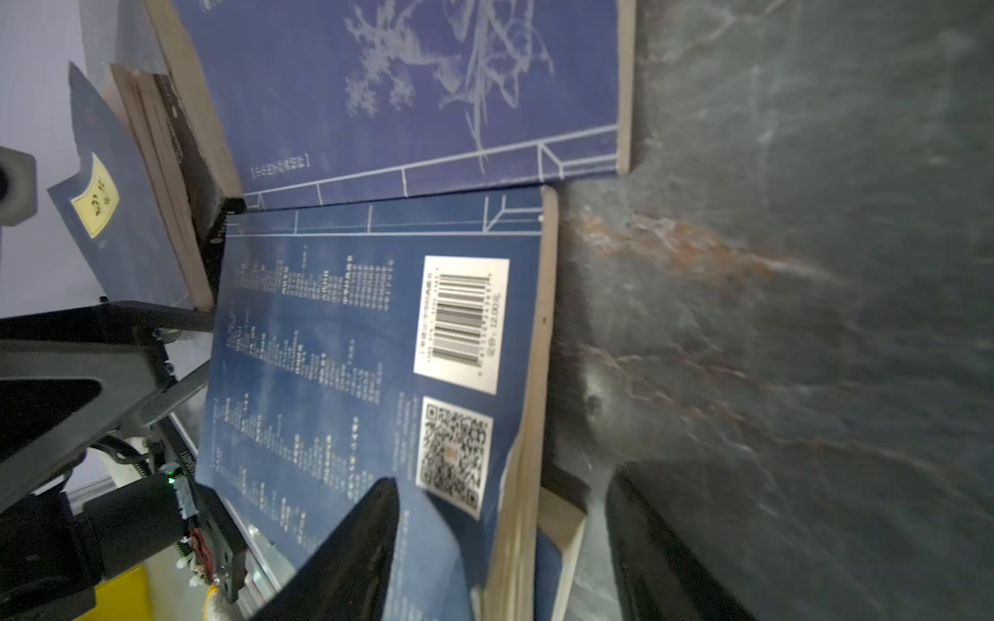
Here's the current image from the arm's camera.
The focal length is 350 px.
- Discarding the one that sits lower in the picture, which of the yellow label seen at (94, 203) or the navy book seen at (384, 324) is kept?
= the yellow label
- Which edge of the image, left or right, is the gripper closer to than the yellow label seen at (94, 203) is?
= right
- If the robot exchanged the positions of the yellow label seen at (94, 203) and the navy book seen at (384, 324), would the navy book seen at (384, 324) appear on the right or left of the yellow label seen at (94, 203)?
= left
